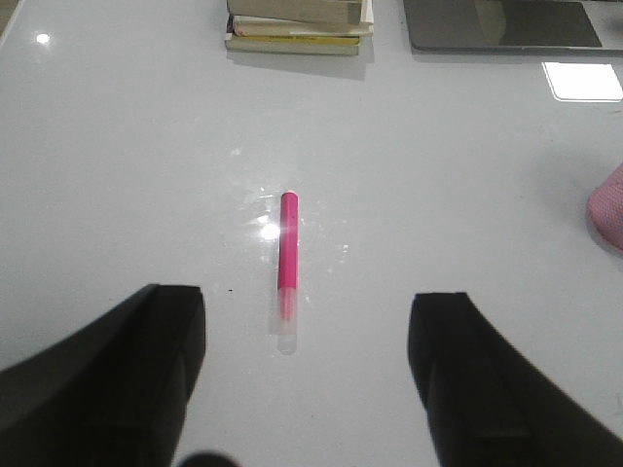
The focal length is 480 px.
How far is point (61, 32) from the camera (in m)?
0.560
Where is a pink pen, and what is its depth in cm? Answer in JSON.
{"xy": [288, 235], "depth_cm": 41.4}
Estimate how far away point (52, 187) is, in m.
0.446
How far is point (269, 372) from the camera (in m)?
0.362
